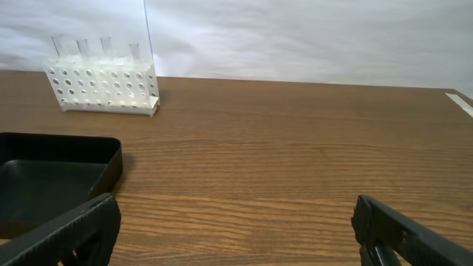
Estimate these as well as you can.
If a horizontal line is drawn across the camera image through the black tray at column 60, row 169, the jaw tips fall below it.
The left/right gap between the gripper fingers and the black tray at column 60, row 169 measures 25.1 centimeters to the left.
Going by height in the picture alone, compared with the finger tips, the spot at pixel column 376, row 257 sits lower.
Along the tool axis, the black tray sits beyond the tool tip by 16.2 centimeters.
